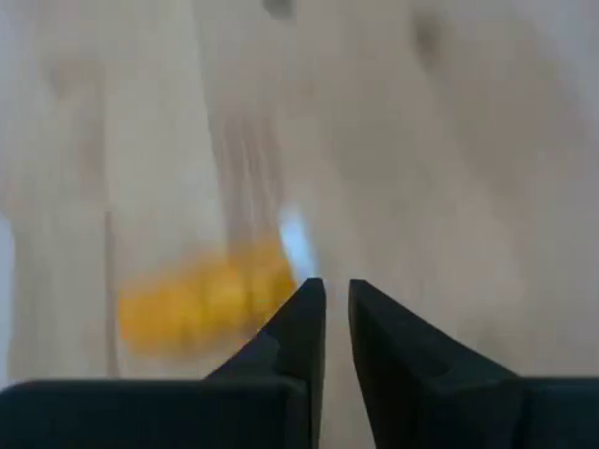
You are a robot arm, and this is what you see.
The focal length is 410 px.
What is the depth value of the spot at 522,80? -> 158 mm
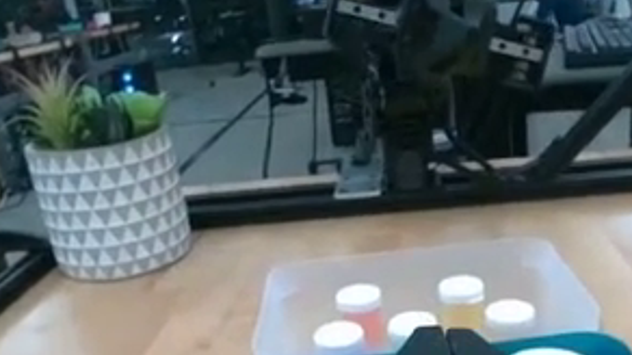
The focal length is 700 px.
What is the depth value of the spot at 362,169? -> 825 mm
